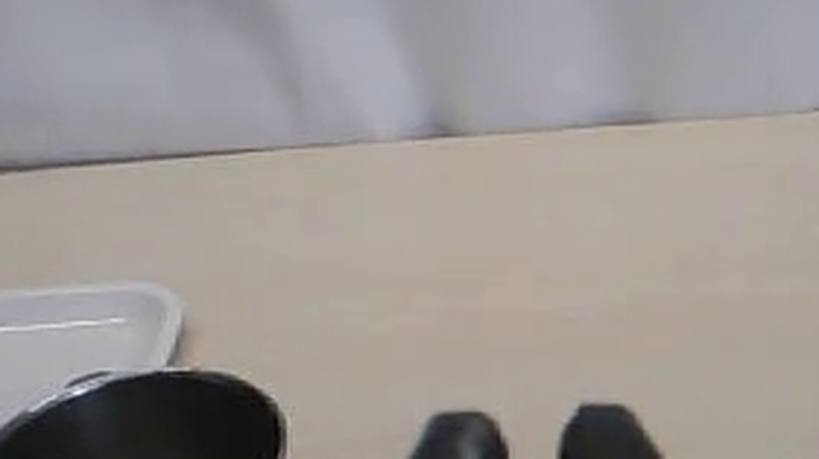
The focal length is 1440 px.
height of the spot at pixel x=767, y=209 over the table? Roughly 0.0 in
